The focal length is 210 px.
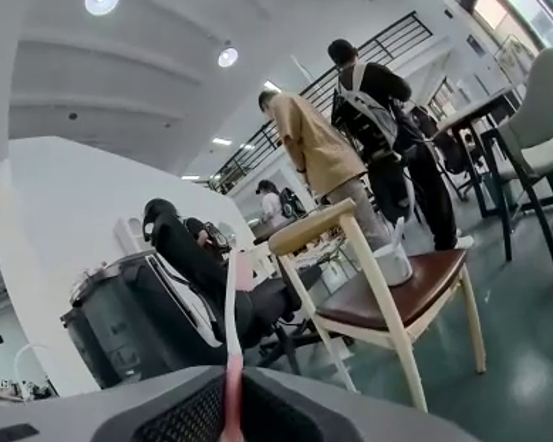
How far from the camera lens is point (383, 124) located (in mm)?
1154

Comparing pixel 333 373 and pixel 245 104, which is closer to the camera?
pixel 333 373

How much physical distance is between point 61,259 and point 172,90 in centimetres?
567.3

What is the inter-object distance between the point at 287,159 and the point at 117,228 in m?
4.456

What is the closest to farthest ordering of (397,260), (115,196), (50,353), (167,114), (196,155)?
(397,260), (50,353), (115,196), (167,114), (196,155)

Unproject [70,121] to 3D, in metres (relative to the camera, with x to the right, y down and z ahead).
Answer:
(-4.769, -2.721, 3.670)

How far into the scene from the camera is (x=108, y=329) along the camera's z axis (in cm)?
85.1

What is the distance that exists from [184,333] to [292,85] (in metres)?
6.890

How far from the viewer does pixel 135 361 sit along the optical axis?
0.826 metres

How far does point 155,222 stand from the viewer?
848 millimetres

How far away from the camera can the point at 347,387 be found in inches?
25.18

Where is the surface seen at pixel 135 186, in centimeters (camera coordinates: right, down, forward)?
(-207.7, -59.0, 283.0)

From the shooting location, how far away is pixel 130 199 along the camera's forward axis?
2633 mm

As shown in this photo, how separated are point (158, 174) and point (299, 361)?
3547 mm

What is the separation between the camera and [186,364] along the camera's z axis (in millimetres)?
930

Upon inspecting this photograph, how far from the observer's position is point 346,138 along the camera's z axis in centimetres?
133.6

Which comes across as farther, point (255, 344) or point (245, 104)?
point (245, 104)

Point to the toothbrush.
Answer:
(232, 375)
